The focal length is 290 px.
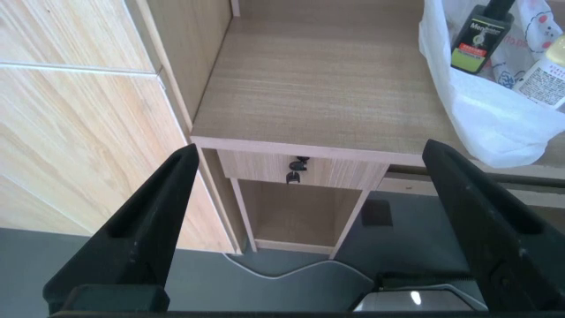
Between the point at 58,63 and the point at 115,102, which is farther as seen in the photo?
the point at 115,102

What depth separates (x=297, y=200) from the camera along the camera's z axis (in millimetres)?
1015

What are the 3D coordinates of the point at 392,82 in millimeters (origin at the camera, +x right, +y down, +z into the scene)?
(196, -143, 500)

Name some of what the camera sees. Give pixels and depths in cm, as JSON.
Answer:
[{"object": "bag", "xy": [494, 124], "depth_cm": 36.4}]

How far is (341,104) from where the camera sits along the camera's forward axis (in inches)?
18.42

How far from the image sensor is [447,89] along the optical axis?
0.385 m

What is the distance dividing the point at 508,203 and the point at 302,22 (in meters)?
0.592

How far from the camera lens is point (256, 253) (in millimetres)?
1044

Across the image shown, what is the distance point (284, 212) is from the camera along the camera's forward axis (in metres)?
0.989

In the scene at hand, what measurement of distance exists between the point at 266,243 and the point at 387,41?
27.42 inches

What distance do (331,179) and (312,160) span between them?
75mm

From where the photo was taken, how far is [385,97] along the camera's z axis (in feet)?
1.572

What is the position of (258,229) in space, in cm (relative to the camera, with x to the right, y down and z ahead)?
(-7.0, 21.2, 95.7)

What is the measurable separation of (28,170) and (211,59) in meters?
0.445

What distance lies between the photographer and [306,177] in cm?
52.1

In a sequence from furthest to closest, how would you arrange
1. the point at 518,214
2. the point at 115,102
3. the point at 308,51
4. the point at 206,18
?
the point at 308,51 → the point at 206,18 → the point at 115,102 → the point at 518,214

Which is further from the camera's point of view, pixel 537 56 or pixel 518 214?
pixel 537 56

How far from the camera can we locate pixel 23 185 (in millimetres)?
659
